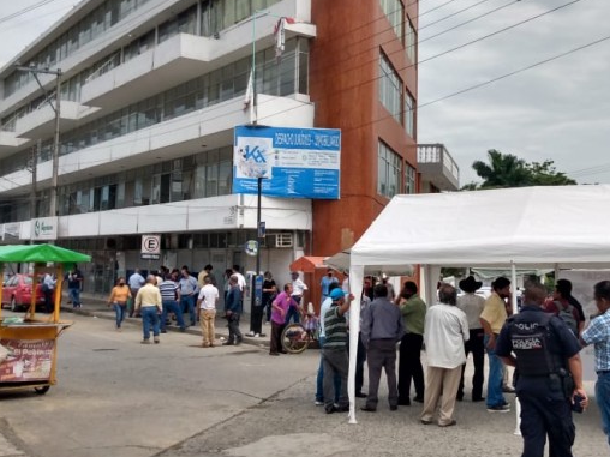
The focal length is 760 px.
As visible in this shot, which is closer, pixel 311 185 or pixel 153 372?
pixel 153 372

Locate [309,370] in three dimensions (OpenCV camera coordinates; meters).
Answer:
(0.10, 2.91, 15.84)

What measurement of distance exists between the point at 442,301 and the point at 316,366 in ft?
22.3

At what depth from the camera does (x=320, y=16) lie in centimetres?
2775

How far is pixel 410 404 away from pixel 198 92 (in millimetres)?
25055

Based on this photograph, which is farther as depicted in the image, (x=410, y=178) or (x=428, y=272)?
(x=410, y=178)

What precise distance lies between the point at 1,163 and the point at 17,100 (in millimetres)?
6340

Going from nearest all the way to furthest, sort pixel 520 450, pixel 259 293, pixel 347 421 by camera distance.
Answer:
pixel 520 450
pixel 347 421
pixel 259 293

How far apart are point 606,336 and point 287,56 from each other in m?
23.2

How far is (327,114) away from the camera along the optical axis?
91.3 feet

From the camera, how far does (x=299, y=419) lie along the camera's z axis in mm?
10483

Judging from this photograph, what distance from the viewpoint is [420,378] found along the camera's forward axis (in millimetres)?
11385

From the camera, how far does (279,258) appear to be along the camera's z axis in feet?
94.3

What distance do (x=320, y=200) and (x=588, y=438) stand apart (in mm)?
19209

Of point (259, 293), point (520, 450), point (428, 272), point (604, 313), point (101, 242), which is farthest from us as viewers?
point (101, 242)

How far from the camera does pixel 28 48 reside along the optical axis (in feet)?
190

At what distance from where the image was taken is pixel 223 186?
31335 mm

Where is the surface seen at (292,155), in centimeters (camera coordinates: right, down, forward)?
(-44, -262, 2692)

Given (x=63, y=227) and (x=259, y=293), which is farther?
(x=63, y=227)

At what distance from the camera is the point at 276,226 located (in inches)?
1068

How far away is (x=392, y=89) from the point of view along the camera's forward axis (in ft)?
105

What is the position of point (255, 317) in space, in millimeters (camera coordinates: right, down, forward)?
(-1462, 2627, 22884)

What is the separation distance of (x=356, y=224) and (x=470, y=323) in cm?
1548
